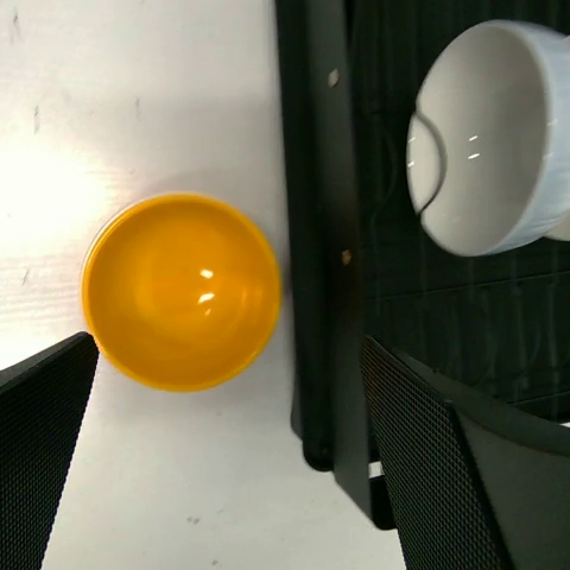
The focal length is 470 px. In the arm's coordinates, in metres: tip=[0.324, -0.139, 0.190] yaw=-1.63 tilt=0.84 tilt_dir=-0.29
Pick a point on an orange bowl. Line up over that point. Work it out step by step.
Orange bowl: pixel (182, 285)
Going straight down, the gripper lands at: (177, 298)
Offset right in the image: about 0.003 m
Offset up in the image: about 0.008 m
Image right, in the arm's axes = (cos(yaw), sin(yaw)) = (cos(-1.63), sin(-1.63)) = (-0.059, -0.998)
Image up, in the arm's axes = (-sin(yaw), cos(yaw)) = (0.998, -0.059)
Move = offset right * image right + offset up * image up = 0.003 * (-0.059, -0.998) + 0.008 * (0.998, -0.059) = (0.008, -0.003) m
New position = tip + move = (0.324, -0.139) + (0.008, -0.003) = (0.332, -0.142) m
Distance to move = sqrt(0.008^2 + (-0.003)^2) = 0.009 m
Lined up before the move (within 0.02 m)? 0.009 < 0.02, so yes
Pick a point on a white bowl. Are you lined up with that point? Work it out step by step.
White bowl: pixel (512, 121)
Going straight down, the gripper lands at: (177, 298)
Offset right in the image: about 0.163 m
Offset up in the image: about 0.099 m
Image right, in the arm's axes = (cos(yaw), sin(yaw)) = (cos(-1.63), sin(-1.63)) = (-0.059, -0.998)
Image up, in the arm's axes = (-sin(yaw), cos(yaw)) = (0.998, -0.059)
Move = offset right * image right + offset up * image up = 0.163 * (-0.059, -0.998) + 0.099 * (0.998, -0.059) = (0.089, -0.169) m
New position = tip + move = (0.324, -0.139) + (0.089, -0.169) = (0.413, -0.308) m
Distance to move = sqrt(0.089^2 + (-0.169)^2) = 0.191 m
Lined up (within 0.02 m)? 0.191 >= 0.02, so no
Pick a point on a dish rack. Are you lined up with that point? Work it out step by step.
Dish rack: pixel (525, 323)
Going straight down, the gripper lands at: (177, 298)
Offset right in the image: about 0.274 m
Offset up in the image: about -0.024 m
Image right, in the arm's axes = (cos(yaw), sin(yaw)) = (cos(-1.63), sin(-1.63)) = (-0.059, -0.998)
Image up, in the arm's axes = (-sin(yaw), cos(yaw)) = (0.998, -0.059)
Move = offset right * image right + offset up * image up = 0.274 * (-0.059, -0.998) + (-0.024) * (0.998, -0.059) = (-0.040, -0.272) m
New position = tip + move = (0.324, -0.139) + (-0.040, -0.272) = (0.284, -0.411) m
Distance to move = sqrt((-0.040)^2 + (-0.272)^2) = 0.275 m
Lined up (within 0.02 m)? 0.275 >= 0.02, so no
